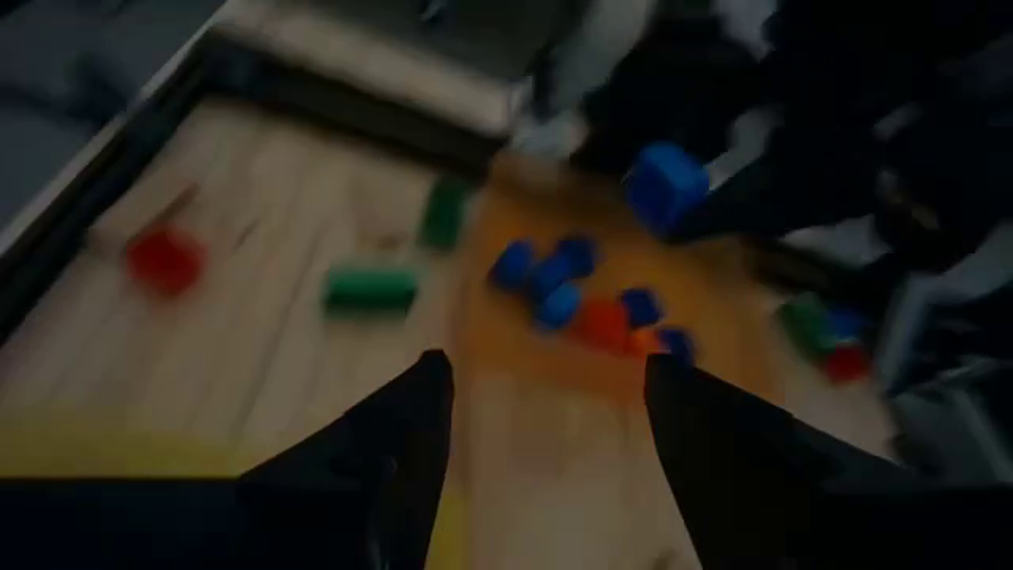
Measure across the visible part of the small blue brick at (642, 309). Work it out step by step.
True span ≈ 3.6 cm
Endpoints: (634, 288), (648, 325)
Span in the image = √((648 - 634)² + (325 - 288)²) = 40 px
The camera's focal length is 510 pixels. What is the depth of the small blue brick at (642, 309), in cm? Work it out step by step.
Depth = focal length × true span / span in the image = 510 × 3.6 / 40 = 45.9 cm
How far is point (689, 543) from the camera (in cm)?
36.1
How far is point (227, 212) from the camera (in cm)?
38.0
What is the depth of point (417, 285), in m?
0.366
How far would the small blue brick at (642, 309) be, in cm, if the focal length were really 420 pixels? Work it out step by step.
Depth = focal length × true span / span in the image = 420 × 3.6 / 40 = 37.8 cm
